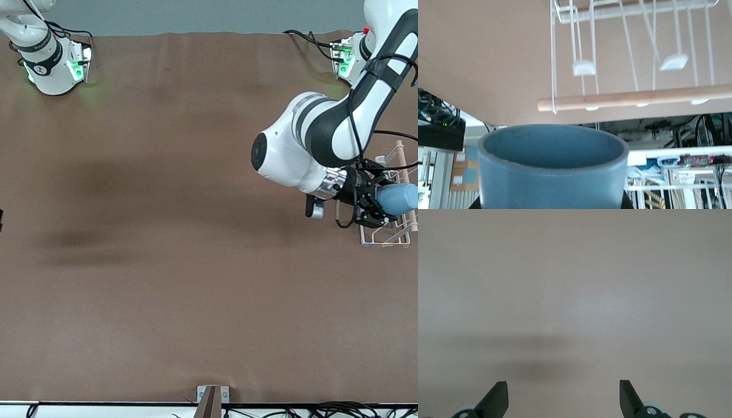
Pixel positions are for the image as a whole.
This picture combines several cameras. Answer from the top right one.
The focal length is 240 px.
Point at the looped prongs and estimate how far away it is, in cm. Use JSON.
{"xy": [584, 67], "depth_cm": 21.5}
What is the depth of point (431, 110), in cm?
69.7
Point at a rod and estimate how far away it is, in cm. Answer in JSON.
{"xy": [654, 97], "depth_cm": 24.1}
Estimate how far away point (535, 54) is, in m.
0.476
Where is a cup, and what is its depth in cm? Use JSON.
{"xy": [553, 196], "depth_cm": 8.9}
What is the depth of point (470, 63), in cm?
50.5
